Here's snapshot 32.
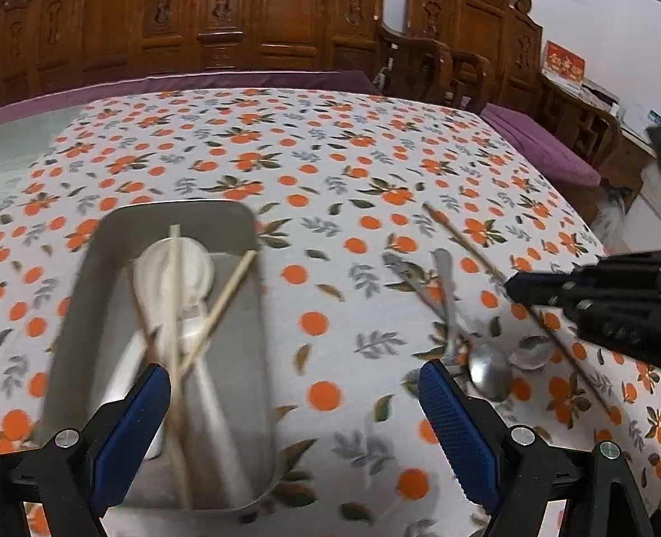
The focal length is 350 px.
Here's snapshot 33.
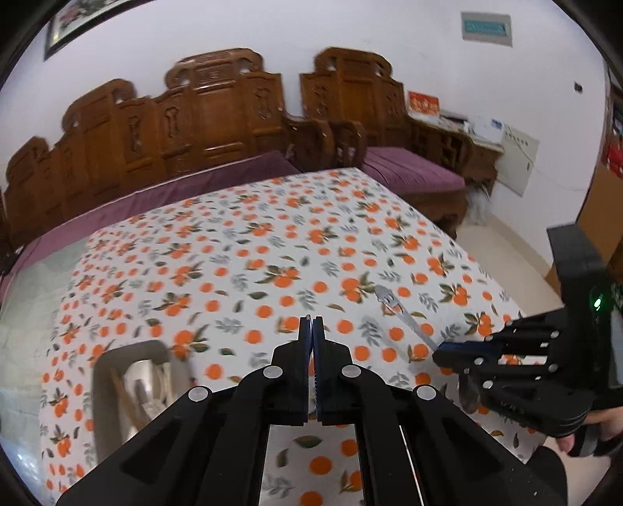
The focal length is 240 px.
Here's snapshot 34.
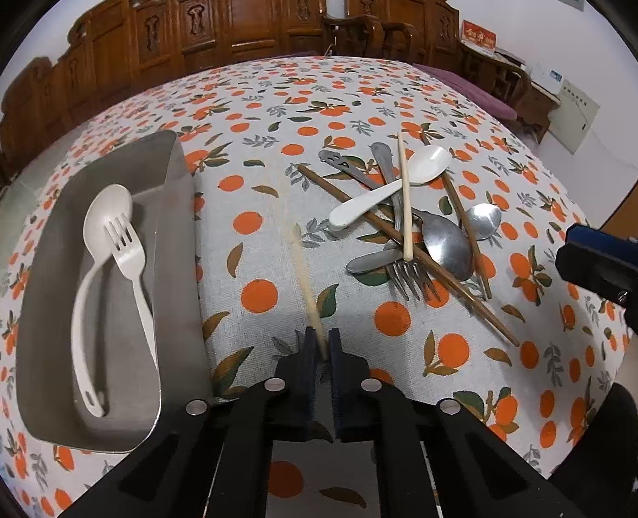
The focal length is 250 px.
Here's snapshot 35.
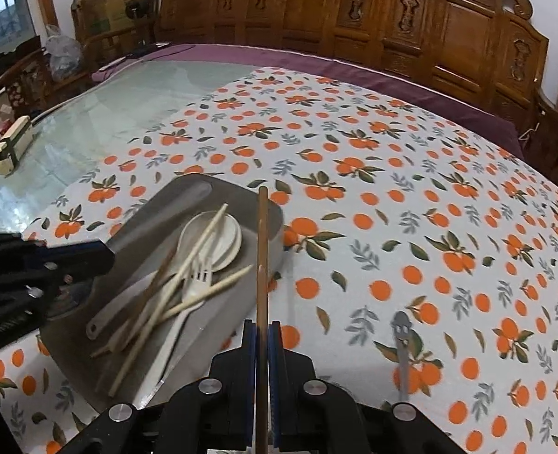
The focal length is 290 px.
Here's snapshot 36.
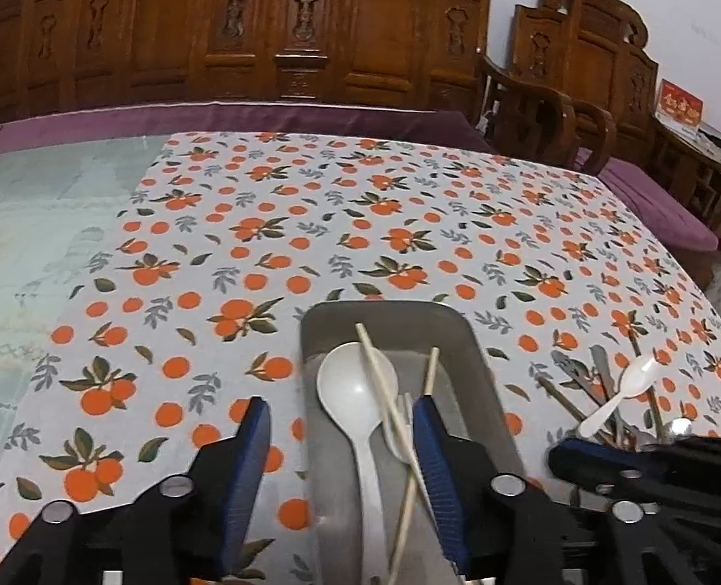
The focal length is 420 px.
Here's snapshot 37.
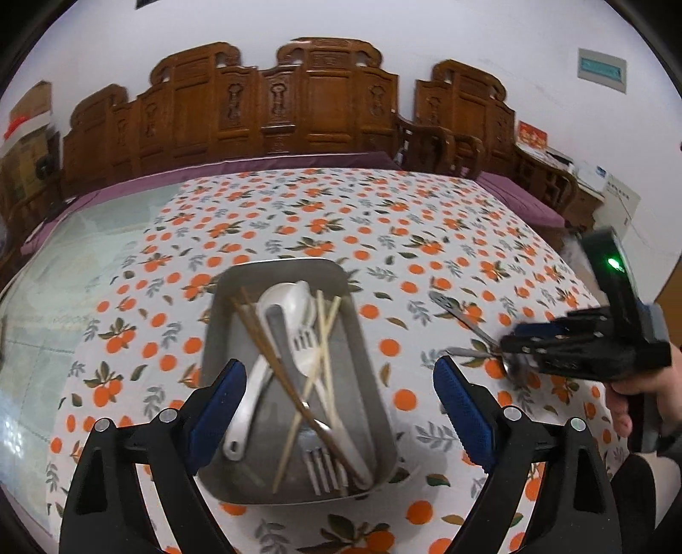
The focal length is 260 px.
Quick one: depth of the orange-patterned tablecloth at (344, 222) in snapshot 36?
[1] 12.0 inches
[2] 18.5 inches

[2]

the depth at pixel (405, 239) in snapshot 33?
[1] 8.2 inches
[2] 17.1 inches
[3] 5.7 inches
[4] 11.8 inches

[2]

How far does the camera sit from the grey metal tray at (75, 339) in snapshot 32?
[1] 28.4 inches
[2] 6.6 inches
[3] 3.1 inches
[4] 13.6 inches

[2]

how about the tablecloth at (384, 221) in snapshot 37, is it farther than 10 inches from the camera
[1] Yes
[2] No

[1]

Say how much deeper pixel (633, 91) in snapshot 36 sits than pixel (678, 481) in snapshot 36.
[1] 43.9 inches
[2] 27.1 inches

[1]

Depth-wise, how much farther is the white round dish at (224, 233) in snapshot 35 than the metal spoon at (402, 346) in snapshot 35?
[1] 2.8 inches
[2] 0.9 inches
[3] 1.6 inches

[3]

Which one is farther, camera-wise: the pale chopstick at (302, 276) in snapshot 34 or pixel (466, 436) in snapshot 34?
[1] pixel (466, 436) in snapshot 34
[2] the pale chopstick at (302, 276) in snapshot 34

[2]

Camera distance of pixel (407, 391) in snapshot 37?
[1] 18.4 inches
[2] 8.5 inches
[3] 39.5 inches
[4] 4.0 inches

[2]

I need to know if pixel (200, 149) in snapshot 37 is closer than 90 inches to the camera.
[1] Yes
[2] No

[1]

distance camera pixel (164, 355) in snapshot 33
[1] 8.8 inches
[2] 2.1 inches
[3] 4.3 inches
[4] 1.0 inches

[1]

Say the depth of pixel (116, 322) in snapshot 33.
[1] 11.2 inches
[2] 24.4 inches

[1]

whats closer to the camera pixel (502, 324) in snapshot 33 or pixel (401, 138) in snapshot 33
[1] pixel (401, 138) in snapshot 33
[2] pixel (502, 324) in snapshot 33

[2]

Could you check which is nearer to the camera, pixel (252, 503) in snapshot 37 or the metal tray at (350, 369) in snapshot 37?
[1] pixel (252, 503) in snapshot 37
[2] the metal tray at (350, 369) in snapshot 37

[1]

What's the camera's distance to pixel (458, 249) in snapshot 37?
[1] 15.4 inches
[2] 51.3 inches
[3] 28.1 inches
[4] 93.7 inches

[1]

